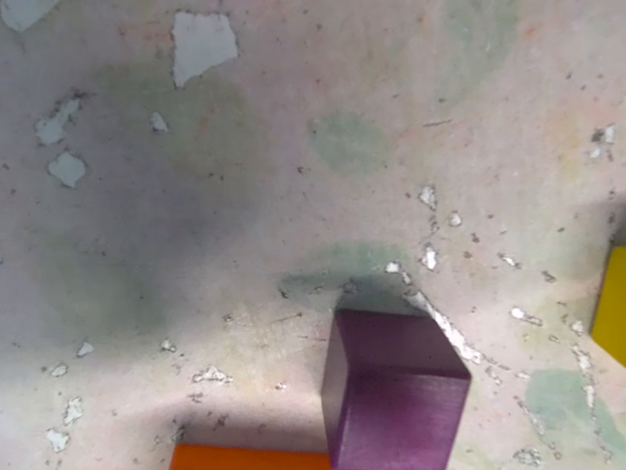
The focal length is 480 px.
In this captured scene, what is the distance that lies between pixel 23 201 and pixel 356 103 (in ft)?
0.267

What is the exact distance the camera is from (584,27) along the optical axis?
111mm

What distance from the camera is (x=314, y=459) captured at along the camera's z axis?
0.460 ft

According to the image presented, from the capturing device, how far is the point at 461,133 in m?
0.116

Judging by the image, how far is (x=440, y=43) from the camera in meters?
0.110

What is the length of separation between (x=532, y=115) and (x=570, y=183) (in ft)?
0.067

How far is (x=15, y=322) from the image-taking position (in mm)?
125

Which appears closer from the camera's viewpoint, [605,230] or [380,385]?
[380,385]

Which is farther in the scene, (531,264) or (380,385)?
(531,264)

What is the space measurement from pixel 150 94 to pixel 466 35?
7.2 centimetres

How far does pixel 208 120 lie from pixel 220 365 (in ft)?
0.205

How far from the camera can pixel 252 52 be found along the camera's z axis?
108 millimetres

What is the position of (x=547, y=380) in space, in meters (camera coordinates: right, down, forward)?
(0.072, 0.042, 0.141)

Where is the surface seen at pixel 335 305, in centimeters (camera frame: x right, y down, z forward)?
(0.6, 1.8, 12.9)

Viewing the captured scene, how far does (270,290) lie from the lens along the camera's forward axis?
0.126 m

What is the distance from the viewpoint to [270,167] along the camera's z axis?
11.6 cm

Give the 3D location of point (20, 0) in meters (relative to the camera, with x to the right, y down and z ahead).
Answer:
(-0.060, -0.045, 0.103)

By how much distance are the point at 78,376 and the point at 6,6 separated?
0.085 meters

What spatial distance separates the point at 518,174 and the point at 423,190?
0.024 metres

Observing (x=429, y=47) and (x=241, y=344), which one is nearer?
(x=429, y=47)

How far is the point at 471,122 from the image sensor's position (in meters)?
0.116
